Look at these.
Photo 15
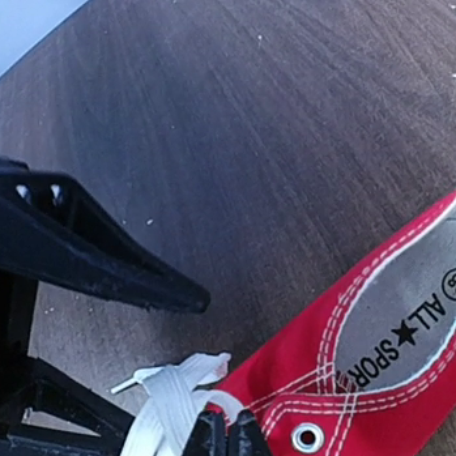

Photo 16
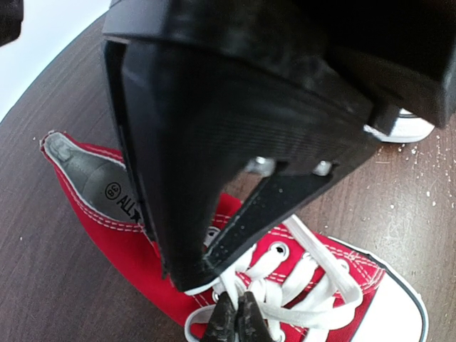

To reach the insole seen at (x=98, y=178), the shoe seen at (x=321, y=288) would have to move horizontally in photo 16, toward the left.
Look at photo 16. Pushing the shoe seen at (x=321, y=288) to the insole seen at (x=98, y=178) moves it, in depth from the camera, farther
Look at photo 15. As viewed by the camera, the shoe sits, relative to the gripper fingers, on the right.
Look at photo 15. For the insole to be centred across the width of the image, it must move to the left.
